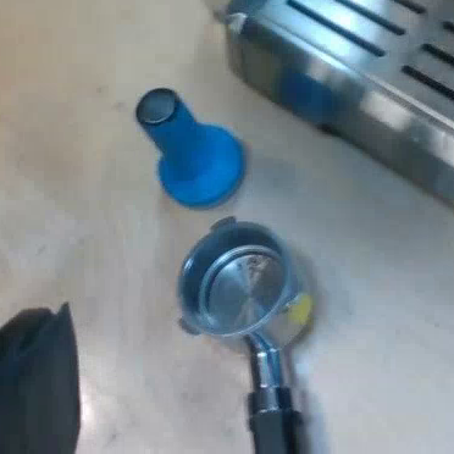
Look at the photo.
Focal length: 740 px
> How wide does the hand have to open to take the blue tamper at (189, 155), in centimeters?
The width across the blue tamper at (189, 155) works out to 4.3 cm.
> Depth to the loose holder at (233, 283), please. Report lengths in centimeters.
In camera coordinates, the loose holder at (233, 283) has a depth of 37.4 cm.
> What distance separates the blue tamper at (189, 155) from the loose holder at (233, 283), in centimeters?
The distance separating the blue tamper at (189, 155) and the loose holder at (233, 283) is roughly 7.1 cm.
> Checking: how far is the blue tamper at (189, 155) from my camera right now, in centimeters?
The blue tamper at (189, 155) is at a depth of 39.2 cm.
